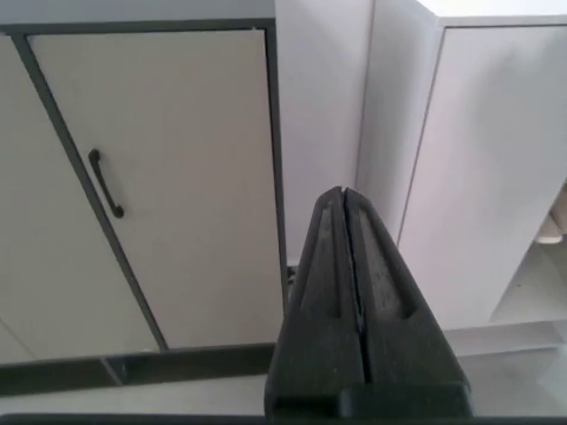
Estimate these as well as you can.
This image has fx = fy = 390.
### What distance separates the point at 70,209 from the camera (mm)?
Approximately 491mm.

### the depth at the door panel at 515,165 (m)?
Approximately 0.486m.

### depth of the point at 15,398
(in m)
Approximately 0.802m.

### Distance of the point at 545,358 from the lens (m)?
Approximately 0.820m.

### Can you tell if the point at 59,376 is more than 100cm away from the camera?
No.

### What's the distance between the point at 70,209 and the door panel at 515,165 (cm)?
Approximately 56.9cm.

